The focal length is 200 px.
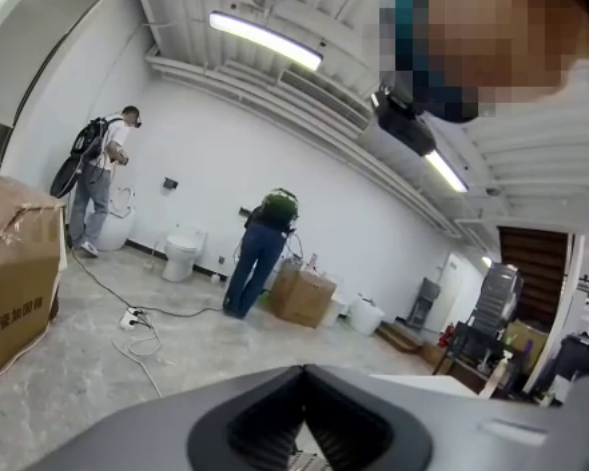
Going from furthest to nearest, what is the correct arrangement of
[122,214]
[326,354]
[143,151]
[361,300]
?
[361,300], [143,151], [122,214], [326,354]

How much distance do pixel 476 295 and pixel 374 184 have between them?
4.936 m

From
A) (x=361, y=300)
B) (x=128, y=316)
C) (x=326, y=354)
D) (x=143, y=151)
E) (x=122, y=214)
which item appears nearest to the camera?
(x=128, y=316)

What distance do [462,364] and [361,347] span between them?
4.684 feet

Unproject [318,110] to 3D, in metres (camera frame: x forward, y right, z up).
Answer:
(2.410, 0.294, 1.614)

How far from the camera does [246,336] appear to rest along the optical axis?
4.951ft

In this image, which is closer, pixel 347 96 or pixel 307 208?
pixel 347 96

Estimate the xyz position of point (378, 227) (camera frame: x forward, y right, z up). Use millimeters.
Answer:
(3410, 1483, 168)

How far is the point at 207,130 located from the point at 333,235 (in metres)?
2.425

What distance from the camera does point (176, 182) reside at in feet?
8.295

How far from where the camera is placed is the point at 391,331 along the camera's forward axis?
10.385 ft

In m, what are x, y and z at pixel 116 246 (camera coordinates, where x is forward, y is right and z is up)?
(2.018, -2.183, -0.051)

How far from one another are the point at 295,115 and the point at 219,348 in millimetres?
2749

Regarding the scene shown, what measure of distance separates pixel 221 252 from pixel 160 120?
2094 mm

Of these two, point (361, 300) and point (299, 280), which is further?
point (361, 300)

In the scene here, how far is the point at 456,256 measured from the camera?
4.047 metres

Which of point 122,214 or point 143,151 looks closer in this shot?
point 122,214

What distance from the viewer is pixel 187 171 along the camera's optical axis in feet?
8.412

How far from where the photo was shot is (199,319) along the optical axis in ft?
4.853

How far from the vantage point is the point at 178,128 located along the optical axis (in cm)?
249.1

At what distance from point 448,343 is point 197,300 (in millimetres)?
3956

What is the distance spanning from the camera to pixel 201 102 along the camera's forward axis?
8.365ft

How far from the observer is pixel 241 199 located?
9.115ft
